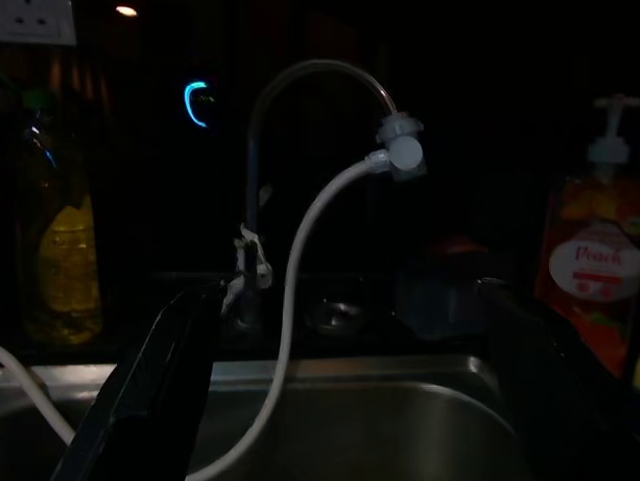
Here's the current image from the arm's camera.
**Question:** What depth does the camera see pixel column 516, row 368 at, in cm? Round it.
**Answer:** Depth: 9 centimeters.

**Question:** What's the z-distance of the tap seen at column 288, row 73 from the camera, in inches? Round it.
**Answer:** The depth is 16 inches.

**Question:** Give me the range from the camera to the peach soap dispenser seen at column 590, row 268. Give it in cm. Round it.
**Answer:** The depth is 40 centimeters.

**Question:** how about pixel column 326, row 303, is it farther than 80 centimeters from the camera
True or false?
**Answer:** false

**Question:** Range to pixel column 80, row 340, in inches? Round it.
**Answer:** Pixel column 80, row 340 sits about 18 inches away.

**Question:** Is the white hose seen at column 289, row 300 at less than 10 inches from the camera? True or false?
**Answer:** false

